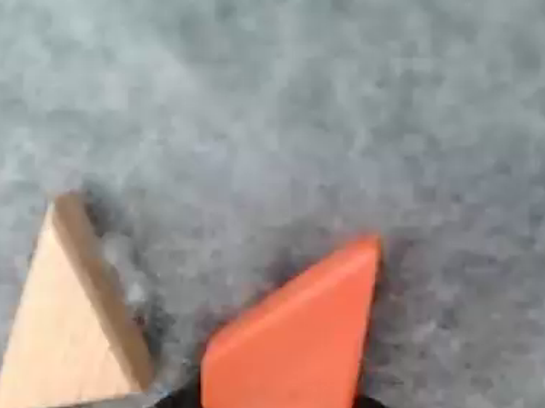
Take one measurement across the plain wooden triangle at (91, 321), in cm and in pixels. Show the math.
Physical size ≈ 2.1 cm
Opposite edges: (19, 301), (142, 336)
Apparent size = sqrt((142 - 19)^2 + (336 - 301)^2) = 128 px
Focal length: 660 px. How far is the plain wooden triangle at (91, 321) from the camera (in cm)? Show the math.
Depth = focal length * physical size / apparent size = 660 * 2.1 / 128 = 10.8 cm
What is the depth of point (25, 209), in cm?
11.2
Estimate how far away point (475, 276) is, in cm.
10.8
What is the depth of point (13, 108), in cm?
10.3
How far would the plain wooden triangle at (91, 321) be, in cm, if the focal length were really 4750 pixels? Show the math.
Depth = focal length * physical size / apparent size = 4750 * 2.1 / 128 = 77.9 cm
